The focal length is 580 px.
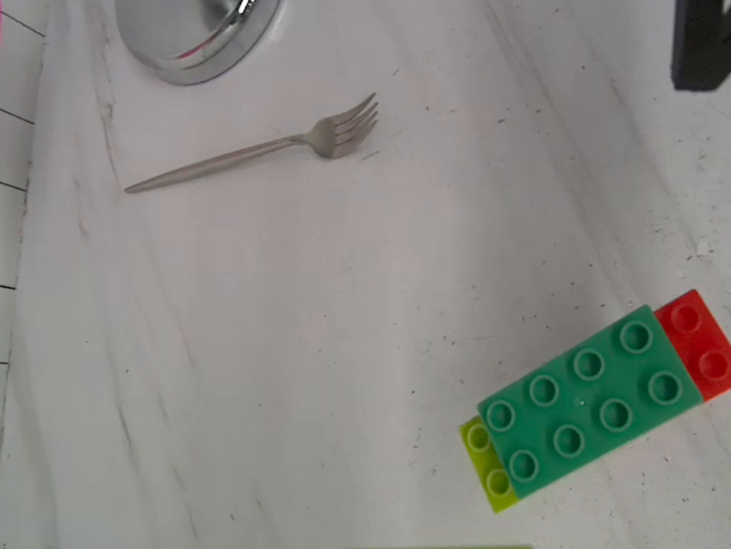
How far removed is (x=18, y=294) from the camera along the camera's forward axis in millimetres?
479

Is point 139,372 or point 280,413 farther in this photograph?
point 139,372

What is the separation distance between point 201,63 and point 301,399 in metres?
0.226

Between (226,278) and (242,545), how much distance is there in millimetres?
152

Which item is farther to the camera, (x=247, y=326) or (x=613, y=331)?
(x=247, y=326)

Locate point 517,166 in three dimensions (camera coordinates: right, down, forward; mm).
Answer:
(84, -54, 308)

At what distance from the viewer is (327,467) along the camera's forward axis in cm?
32.9

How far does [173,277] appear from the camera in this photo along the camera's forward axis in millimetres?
406

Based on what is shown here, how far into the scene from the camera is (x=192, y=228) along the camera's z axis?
40.6 cm

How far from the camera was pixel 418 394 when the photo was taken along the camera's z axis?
0.312 metres

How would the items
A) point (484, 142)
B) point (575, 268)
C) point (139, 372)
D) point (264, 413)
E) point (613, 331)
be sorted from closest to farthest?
1. point (613, 331)
2. point (575, 268)
3. point (484, 142)
4. point (264, 413)
5. point (139, 372)

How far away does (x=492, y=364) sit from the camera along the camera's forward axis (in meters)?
0.296

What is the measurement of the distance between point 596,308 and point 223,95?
28.2cm

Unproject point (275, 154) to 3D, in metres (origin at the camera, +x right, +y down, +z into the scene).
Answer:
(-0.055, -0.071, 0.385)

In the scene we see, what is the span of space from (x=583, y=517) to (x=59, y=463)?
35.2 cm

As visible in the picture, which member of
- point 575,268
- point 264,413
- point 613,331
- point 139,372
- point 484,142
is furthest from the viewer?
point 139,372

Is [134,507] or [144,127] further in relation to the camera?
[144,127]

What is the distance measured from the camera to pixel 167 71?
1.448ft

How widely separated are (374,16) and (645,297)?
229mm

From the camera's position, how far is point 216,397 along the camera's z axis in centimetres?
37.3

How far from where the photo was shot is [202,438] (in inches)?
14.66

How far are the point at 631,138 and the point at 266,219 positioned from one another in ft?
0.723

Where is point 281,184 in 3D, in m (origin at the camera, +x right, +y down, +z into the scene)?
(-0.050, -0.053, 0.379)
